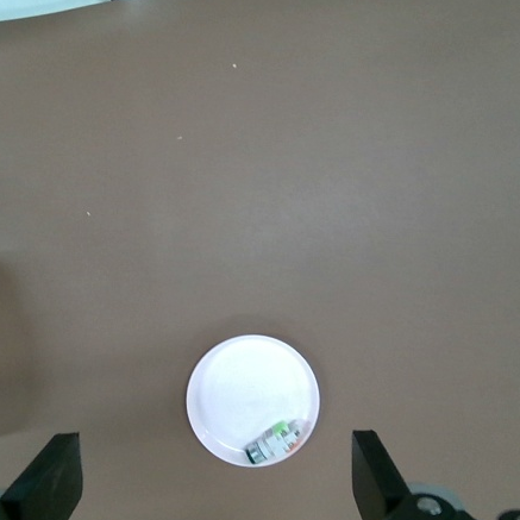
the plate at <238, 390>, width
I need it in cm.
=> ~18.7cm
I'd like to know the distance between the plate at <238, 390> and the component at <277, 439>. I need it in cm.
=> ~8.5cm
